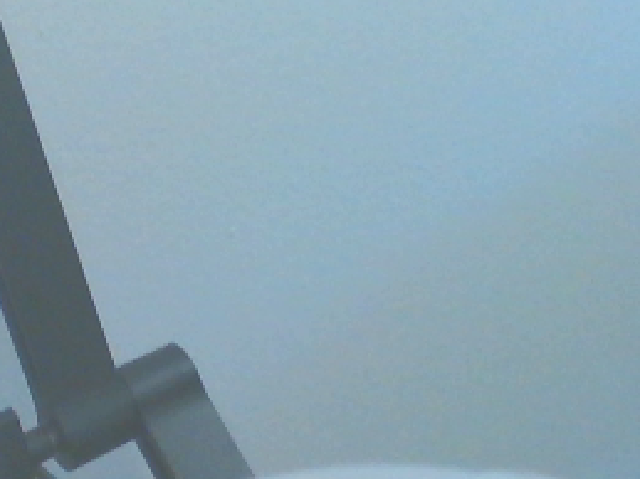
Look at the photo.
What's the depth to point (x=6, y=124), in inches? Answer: 18.0 in
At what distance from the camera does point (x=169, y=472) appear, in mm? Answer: 488 mm
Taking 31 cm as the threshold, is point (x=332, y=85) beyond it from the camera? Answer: Yep
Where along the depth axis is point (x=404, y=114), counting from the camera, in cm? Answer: 70.4 cm
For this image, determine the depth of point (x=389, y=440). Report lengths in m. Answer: 0.783 m
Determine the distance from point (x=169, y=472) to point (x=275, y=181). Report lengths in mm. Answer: 218 mm
